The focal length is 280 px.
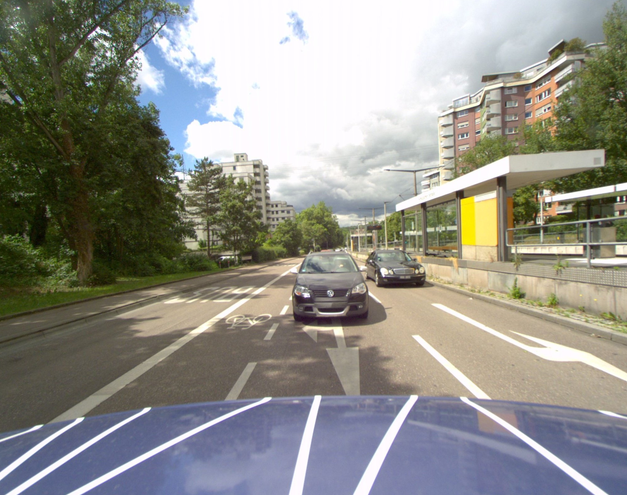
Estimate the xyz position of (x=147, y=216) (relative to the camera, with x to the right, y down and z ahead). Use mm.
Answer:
(-8712, -1613, 15255)

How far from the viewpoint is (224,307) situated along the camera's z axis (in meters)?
8.73

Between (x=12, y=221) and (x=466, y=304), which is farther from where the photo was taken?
(x=12, y=221)

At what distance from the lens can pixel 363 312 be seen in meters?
5.94

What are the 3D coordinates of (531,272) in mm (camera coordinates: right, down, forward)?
(5103, 597, 6537)

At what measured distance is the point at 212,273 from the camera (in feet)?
64.4

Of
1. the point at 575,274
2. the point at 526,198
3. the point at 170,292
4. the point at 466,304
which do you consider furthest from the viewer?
the point at 526,198

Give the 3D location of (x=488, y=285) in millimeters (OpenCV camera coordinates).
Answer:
(5191, 1129, 8294)

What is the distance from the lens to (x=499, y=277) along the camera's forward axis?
7.62m

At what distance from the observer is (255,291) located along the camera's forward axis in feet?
39.2

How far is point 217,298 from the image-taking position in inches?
410

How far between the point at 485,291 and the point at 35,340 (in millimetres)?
10874

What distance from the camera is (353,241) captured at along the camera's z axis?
162ft

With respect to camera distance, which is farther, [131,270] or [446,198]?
[131,270]

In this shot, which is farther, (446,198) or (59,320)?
(446,198)

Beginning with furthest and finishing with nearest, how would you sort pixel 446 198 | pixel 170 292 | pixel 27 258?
pixel 27 258
pixel 170 292
pixel 446 198

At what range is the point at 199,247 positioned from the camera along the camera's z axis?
67632mm

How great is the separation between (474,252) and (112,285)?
15.4 meters

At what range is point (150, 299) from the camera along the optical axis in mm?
9891

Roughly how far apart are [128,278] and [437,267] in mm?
18123

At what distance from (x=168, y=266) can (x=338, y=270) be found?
1995cm

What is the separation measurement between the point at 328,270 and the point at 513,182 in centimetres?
557

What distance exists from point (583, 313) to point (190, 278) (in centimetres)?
1699
